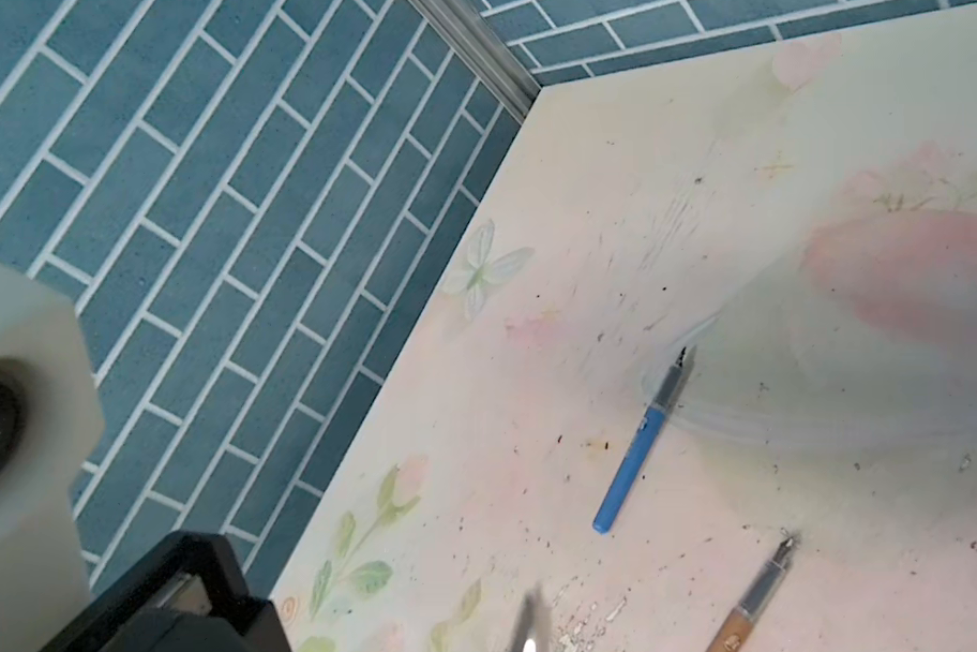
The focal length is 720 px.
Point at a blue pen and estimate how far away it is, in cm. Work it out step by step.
Pixel: (680, 370)
Edges: (597, 531), (691, 349)
Span in the image = √((691 - 597)² + (531 - 349)²) = 205 px
Physical span ≈ 12.6 cm
Depth = focal length · physical span / span in the image = 720 · 12.6 / 205 = 44.3 cm
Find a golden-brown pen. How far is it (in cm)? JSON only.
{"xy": [745, 611], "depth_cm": 36.3}
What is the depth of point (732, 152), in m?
0.539
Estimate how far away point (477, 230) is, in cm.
73.5
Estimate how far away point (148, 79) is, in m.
0.605
